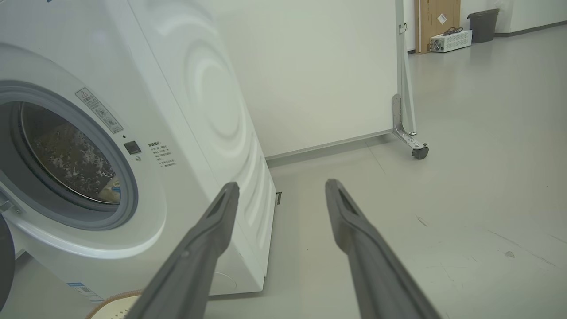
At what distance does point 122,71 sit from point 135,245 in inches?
15.78

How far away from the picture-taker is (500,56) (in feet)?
5.762

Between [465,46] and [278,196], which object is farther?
[465,46]

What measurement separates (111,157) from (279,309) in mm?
504

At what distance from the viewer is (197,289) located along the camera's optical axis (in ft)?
0.210

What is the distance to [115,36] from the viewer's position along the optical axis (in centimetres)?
28.1

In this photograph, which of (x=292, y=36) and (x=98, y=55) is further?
(x=292, y=36)

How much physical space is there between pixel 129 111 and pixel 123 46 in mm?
92

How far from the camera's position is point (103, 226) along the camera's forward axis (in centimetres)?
48.7

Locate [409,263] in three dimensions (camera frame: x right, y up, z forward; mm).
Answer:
(321, -268, 543)

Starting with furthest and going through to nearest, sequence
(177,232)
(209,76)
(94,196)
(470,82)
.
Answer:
1. (470,82)
2. (94,196)
3. (209,76)
4. (177,232)

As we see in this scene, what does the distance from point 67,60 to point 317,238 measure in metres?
0.697

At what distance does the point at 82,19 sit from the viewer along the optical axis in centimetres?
27.2

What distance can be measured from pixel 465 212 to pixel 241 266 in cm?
64.8

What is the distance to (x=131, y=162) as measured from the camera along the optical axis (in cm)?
39.8

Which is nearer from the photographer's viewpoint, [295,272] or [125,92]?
[125,92]

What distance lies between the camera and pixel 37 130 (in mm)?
499

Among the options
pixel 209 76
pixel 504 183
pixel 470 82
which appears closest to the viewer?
pixel 209 76

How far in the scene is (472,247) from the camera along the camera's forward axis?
533 mm

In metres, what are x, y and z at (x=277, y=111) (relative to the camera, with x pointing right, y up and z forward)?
(-0.023, 0.207, 0.979)

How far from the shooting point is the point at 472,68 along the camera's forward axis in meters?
1.669

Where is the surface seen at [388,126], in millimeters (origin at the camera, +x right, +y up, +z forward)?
(488, 146, 1009)

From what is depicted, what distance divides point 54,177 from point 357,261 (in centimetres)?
75.0
